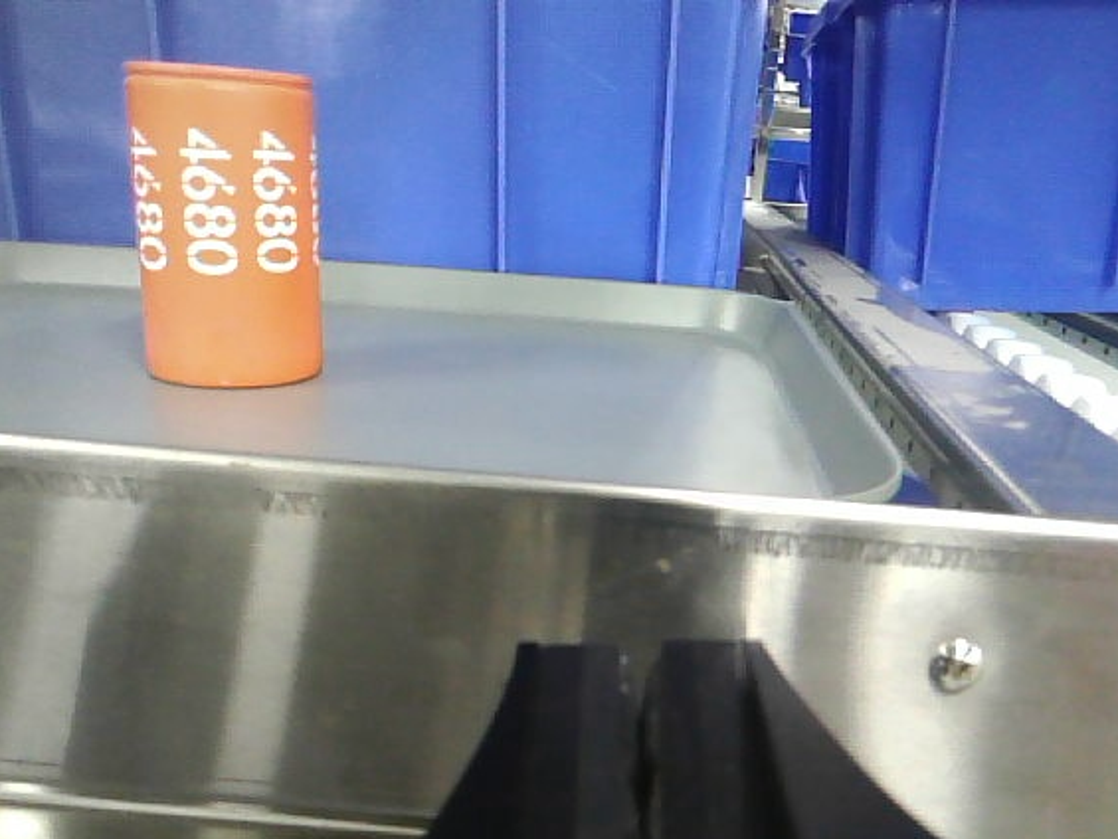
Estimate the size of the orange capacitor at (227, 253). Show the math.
Real size ≈ 8.2 cm
Edge pixels: (218, 67), (235, 387)
Size in the image = √((235 - 218)² + (387 - 67)²) = 320 px
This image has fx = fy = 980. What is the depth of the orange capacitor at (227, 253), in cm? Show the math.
Depth = focal length · real size / size in the image = 980 · 8.2 / 320 = 25.1 cm
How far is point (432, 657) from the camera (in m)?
0.18
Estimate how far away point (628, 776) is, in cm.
8.6
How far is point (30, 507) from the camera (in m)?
0.18
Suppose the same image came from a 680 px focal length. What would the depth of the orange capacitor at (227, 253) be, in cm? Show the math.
Depth = focal length · real size / size in the image = 680 · 8.2 / 320 = 17.4 cm
